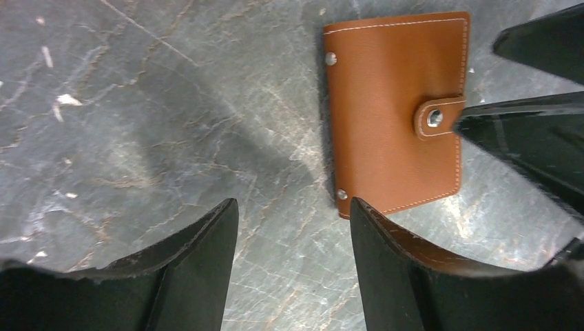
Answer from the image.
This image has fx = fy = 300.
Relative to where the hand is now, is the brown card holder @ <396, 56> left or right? right
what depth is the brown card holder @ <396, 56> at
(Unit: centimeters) 14.7 centimetres
